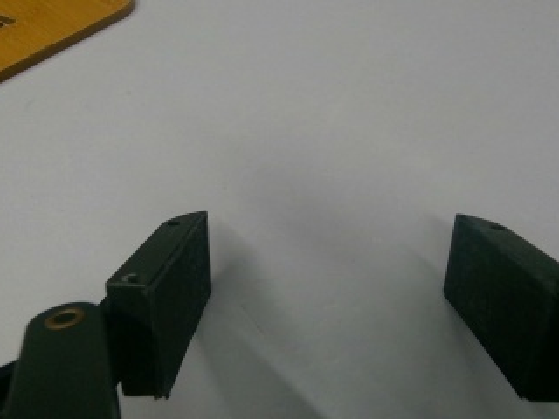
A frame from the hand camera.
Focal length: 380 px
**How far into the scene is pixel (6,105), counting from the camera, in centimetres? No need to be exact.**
Close to 14 centimetres.

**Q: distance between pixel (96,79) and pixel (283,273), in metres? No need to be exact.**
Just about 0.11 metres.

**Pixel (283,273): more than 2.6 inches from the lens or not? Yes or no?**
yes

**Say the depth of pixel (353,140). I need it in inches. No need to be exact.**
Around 5 inches.

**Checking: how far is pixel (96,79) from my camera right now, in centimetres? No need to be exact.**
It's about 15 centimetres away.

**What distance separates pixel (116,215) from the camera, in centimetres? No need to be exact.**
I'd estimate 12 centimetres.

